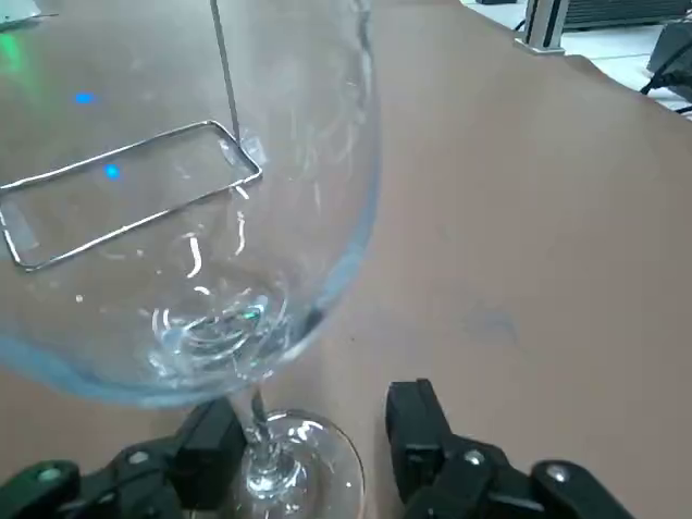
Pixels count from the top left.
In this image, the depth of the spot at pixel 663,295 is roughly 24 cm.
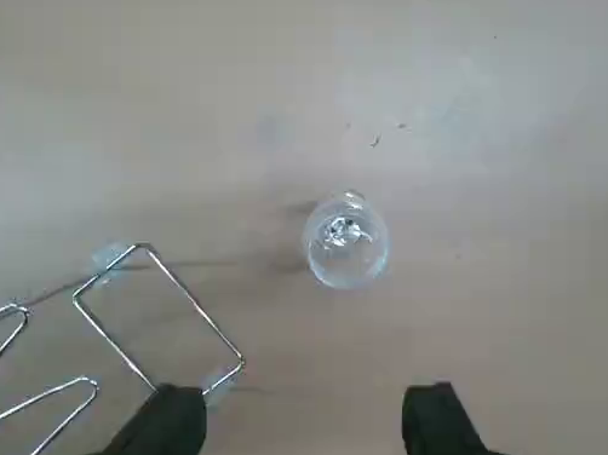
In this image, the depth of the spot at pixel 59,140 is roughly 56 cm.
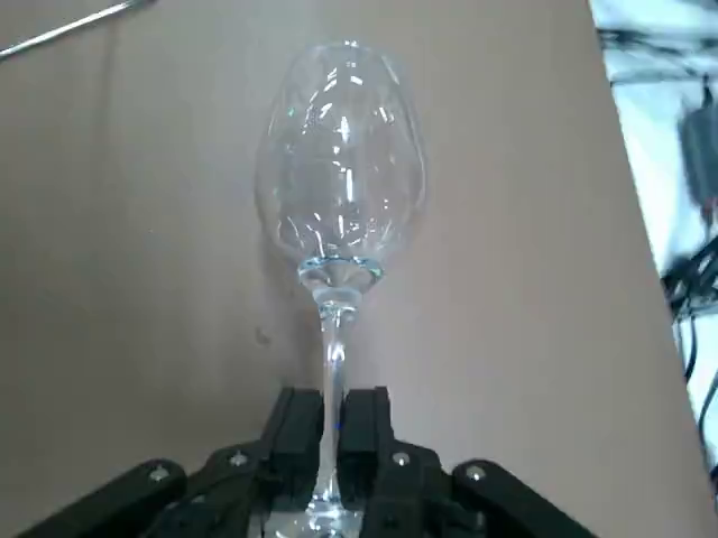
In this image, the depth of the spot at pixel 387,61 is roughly 36 cm.
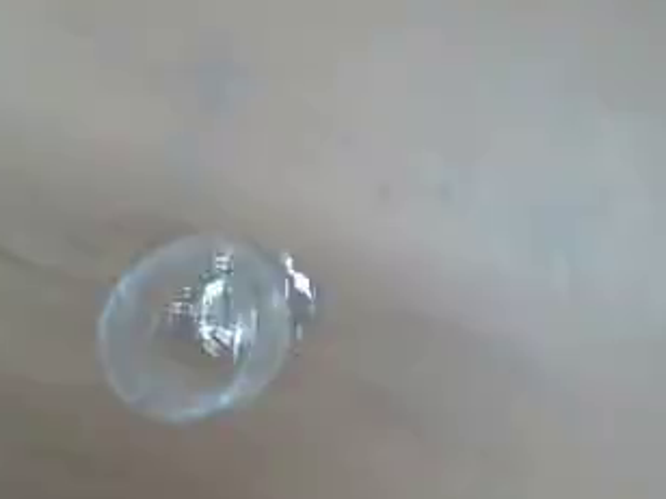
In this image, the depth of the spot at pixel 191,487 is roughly 52 cm.
